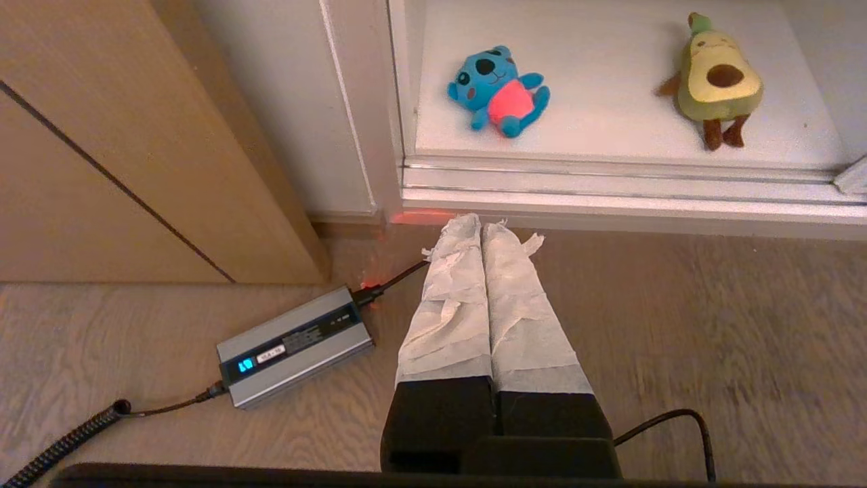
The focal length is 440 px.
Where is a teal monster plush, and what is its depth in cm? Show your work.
Position in the image: (489, 89)
Endpoints: (462, 66), (532, 122)
Span in the image = √((532 - 462)² + (122 - 66)²) = 90 px
True span ≈ 16.2 cm
Depth = focal length × true span / span in the image = 440 × 16.2 / 90 = 79.2 cm
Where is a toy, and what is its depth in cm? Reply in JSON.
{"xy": [714, 85], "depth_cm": 77.0}
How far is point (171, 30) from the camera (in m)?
0.312
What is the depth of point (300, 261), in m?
0.667
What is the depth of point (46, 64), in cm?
33.7
